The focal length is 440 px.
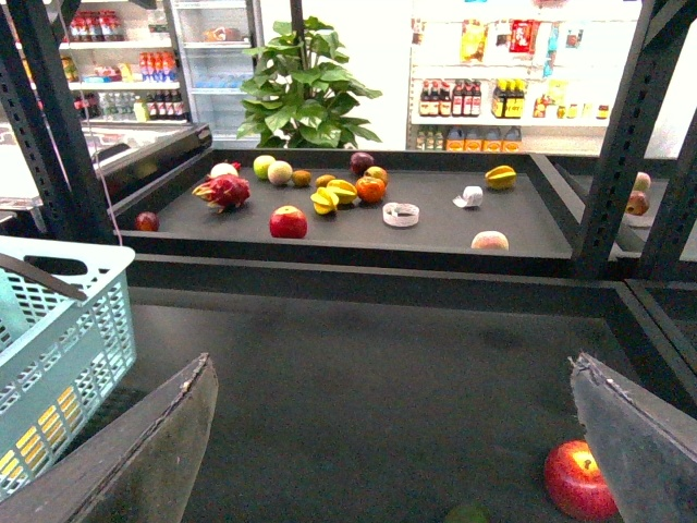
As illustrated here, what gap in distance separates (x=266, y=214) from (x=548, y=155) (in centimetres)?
96.7

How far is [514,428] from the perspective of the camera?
58.9 cm

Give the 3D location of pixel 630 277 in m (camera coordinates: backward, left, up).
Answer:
(-0.839, -0.549, -0.020)

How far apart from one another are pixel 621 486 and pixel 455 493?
49.3cm

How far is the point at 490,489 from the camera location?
1.692 feet

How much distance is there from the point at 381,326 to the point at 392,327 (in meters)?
0.020

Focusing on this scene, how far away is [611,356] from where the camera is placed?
699 millimetres

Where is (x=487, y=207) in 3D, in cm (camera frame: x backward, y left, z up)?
(-122.4, -39.1, 16.8)

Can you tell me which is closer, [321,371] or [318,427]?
[318,427]

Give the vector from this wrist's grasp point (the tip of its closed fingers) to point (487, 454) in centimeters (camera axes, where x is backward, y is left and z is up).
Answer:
(-45.6, -17.1, -22.0)

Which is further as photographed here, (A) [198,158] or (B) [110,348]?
(A) [198,158]

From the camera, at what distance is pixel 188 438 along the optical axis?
0.084 m

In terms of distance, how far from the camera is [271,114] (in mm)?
2182

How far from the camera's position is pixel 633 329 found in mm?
688

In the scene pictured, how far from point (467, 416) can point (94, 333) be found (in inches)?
20.02

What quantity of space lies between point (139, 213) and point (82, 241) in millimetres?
231

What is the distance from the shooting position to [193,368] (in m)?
0.089

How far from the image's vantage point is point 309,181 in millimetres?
1401

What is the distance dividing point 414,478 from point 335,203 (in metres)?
0.815

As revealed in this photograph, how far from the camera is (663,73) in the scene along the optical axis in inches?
24.19

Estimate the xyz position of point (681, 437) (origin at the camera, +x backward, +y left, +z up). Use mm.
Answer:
(-71, -55, -28)

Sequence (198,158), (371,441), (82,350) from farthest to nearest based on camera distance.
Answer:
(198,158)
(371,441)
(82,350)

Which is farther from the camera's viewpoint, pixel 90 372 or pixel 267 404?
pixel 267 404

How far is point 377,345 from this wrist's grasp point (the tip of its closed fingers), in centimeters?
65.1

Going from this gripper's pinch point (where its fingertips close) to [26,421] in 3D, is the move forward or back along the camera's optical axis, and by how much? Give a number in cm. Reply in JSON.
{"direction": "forward", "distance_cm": 34.7}

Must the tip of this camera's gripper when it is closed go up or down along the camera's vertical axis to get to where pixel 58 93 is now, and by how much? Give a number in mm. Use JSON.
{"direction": "up", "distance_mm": 347}

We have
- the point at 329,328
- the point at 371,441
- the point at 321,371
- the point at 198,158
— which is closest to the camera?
the point at 371,441
